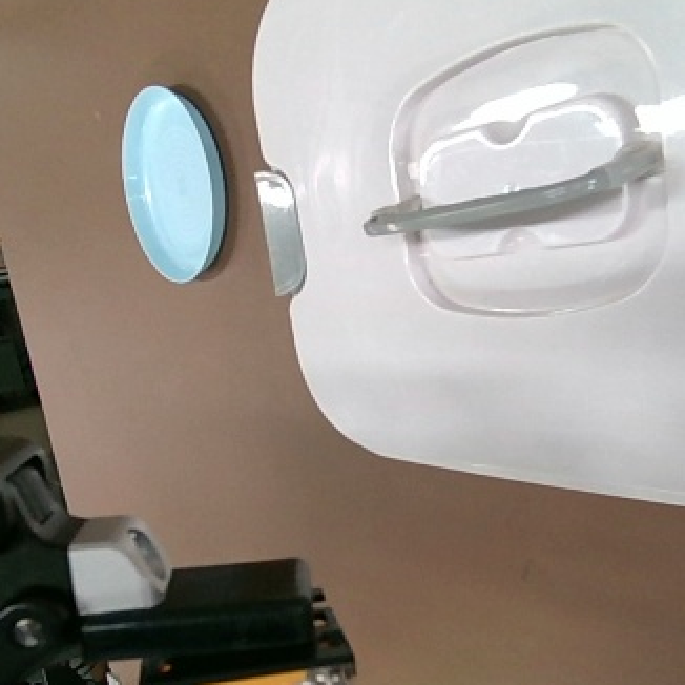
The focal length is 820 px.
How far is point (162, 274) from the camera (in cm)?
85.0
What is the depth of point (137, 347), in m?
1.005
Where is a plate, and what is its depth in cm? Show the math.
Position in the image: (173, 167)
Endpoints: (163, 87), (184, 279)
Apparent size = √((184 - 163)² + (279 - 87)²) = 193 px
True size ≈ 18.2 cm
Depth = focal length · true size / apparent size = 820 · 18.2 / 193 = 77.3 cm
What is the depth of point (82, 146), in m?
0.978
